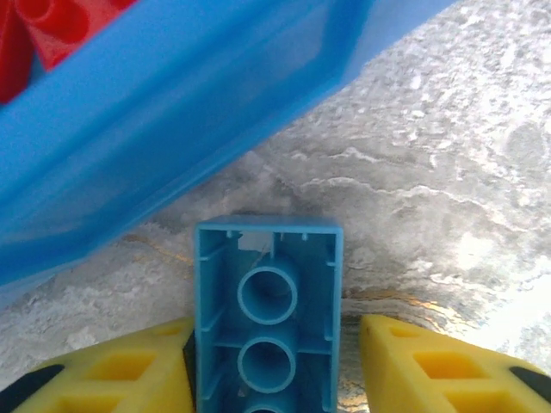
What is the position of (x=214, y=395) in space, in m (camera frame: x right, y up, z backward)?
(-0.016, -0.046, -0.081)

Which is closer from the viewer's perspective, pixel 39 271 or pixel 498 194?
pixel 39 271

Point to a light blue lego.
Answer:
[267,301]

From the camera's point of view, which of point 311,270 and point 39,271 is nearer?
point 39,271

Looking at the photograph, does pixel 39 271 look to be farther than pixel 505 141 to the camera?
No

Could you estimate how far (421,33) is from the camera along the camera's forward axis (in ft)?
0.28

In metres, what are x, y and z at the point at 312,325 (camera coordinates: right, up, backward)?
(0.008, -0.029, -0.083)

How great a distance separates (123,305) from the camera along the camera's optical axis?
0.10 m

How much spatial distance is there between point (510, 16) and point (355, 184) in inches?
2.20

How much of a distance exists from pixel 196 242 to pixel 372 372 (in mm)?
51

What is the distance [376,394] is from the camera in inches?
3.00

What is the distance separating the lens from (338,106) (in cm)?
9.0

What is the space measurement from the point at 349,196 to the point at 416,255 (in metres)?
0.02

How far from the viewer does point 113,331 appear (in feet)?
0.34

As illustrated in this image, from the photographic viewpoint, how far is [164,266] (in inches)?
3.92

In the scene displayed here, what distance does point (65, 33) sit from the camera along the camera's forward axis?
75 millimetres

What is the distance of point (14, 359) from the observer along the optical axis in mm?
109

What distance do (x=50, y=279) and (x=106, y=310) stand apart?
2.1 centimetres
